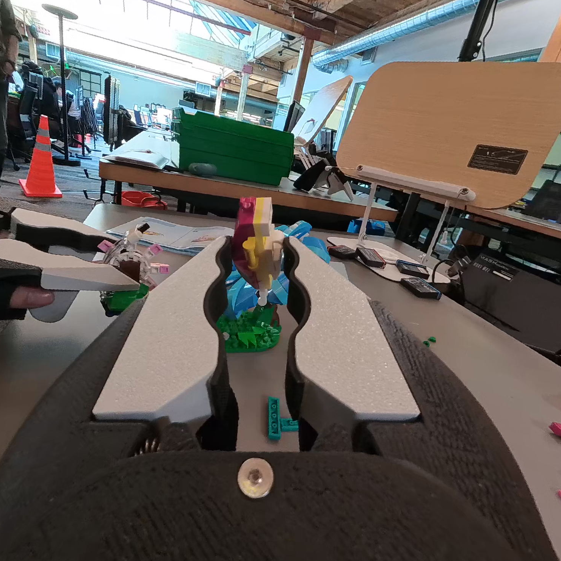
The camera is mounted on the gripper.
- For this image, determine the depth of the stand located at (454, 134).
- 54.8cm
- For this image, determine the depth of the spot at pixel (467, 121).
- 53.9cm
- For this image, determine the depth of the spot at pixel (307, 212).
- 78.9cm
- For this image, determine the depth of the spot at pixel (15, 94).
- 327.2cm
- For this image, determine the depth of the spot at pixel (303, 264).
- 11.3cm
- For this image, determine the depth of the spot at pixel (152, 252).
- 25.3cm
